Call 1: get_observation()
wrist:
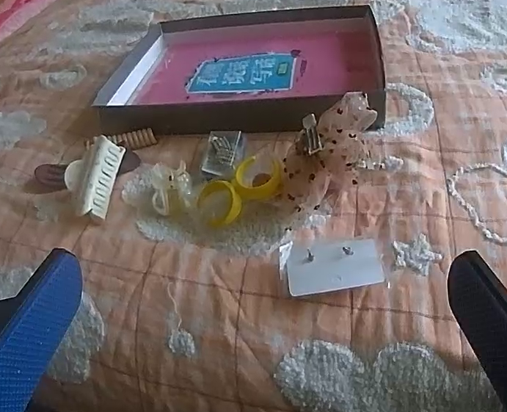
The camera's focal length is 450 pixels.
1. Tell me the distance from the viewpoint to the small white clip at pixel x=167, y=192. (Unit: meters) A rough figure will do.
0.37 m.
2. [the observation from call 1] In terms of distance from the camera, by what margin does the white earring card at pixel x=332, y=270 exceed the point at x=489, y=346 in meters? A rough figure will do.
0.21 m.
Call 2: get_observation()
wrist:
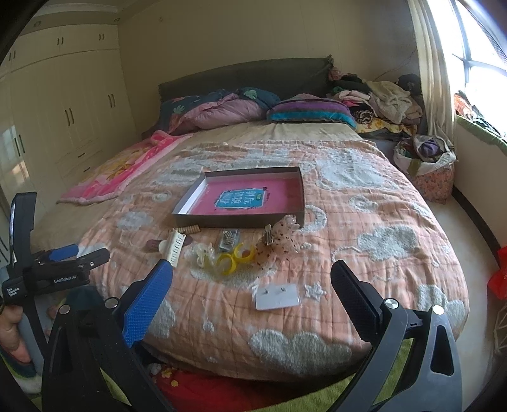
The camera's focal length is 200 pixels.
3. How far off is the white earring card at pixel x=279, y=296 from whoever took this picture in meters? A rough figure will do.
0.27 m.
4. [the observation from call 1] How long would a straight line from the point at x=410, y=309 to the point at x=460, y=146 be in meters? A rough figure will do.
0.17 m.
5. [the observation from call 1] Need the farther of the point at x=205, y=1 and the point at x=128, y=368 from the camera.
The point at x=205, y=1.
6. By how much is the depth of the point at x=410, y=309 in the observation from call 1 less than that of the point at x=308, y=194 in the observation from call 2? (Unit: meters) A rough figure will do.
0.20 m.
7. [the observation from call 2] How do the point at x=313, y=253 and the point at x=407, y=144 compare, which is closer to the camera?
The point at x=313, y=253.
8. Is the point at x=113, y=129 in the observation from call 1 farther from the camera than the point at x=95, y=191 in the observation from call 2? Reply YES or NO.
NO.
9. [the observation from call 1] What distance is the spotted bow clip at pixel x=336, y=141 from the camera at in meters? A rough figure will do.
0.32 m.
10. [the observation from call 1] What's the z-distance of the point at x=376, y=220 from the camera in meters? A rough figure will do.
0.34 m.
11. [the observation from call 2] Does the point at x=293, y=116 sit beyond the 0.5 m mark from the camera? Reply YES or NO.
YES.
